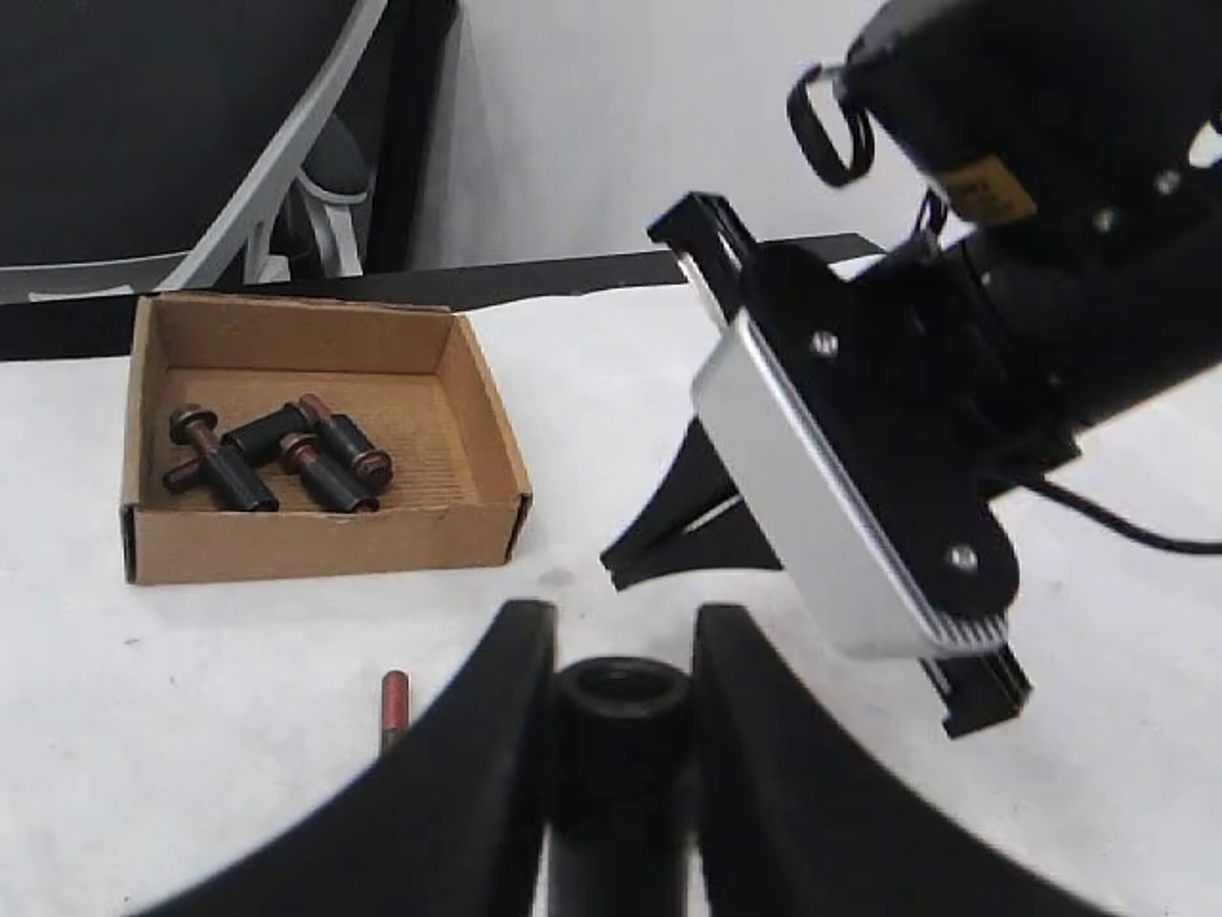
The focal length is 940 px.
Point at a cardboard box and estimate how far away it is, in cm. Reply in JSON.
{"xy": [401, 367], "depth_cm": 52.7}
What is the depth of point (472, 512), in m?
0.399
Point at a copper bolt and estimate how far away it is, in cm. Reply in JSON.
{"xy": [396, 686], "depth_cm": 34.6}
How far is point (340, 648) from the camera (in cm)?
36.1
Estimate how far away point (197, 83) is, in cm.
69.4
